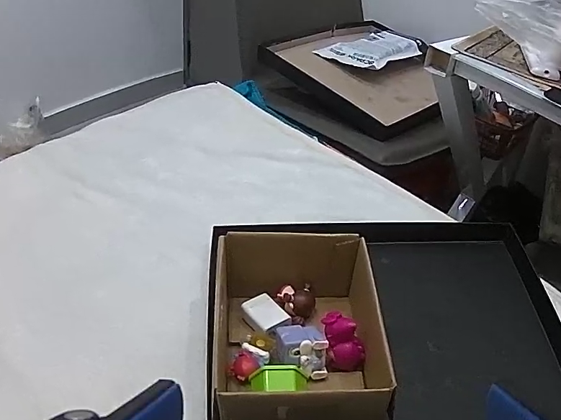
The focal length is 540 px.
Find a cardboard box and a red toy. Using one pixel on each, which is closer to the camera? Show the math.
Cardboard box: at (340, 408), depth ≈ 43.5 cm
Red toy: at (344, 356), depth ≈ 51.9 cm
Compare the depths: 43.5 < 51.9
Answer: cardboard box
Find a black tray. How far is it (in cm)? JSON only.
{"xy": [469, 313], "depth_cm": 63.0}
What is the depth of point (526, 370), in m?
0.576
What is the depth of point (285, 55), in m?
1.057
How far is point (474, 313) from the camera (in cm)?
63.1
